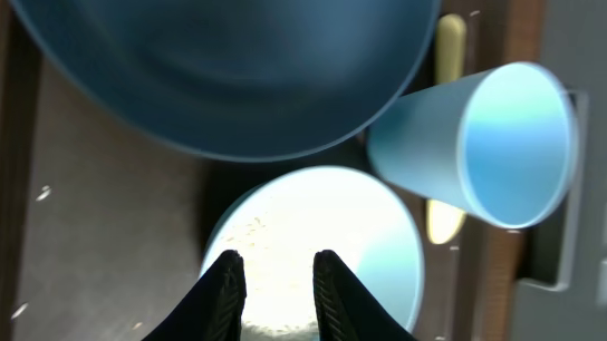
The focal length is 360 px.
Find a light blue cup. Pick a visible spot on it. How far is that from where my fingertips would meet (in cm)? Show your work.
Where the fingertips would meet: pixel (271, 269), depth: about 9.5 cm
Light blue cup: pixel (474, 138), depth: about 20.4 cm
Forward = object depth - fingertip depth = 20.4 - 9.5 = 10.9 cm
Right of the fingertips: about 11.4 cm
Down from the fingertips: about -3.5 cm
Total distance = sqrt(forward^2 + right^2 + down^2) = sqrt(10.9^2 + 11.4^2 + (-3.5)^2) = 16.2 cm
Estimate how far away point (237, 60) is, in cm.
20.3
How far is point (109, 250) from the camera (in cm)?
18.3
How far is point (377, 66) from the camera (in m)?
0.199
